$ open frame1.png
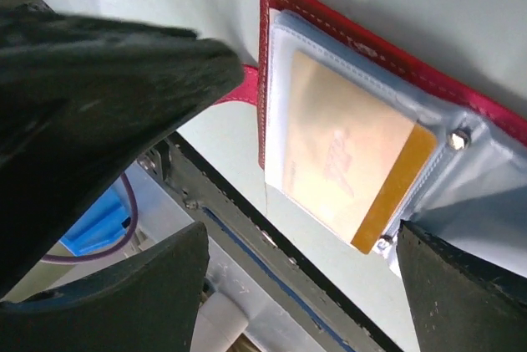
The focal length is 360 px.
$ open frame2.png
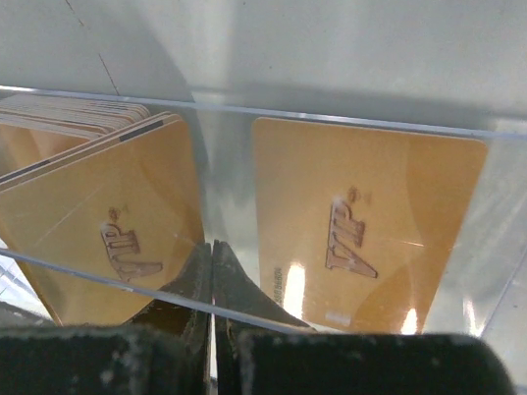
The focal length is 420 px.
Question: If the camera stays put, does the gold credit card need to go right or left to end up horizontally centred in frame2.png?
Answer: Left.

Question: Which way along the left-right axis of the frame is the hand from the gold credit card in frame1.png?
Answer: Left.

